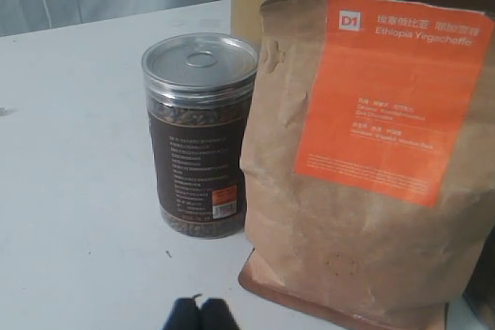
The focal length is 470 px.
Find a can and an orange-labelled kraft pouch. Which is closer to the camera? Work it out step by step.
Can: at (199, 73), depth ≈ 27.3 cm
Orange-labelled kraft pouch: at (371, 149), depth ≈ 21.4 cm
Comparison: 21.4 < 27.3
Closer to the camera: orange-labelled kraft pouch
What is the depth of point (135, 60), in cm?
58.0
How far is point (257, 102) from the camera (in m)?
0.24
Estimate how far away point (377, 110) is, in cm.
20.9
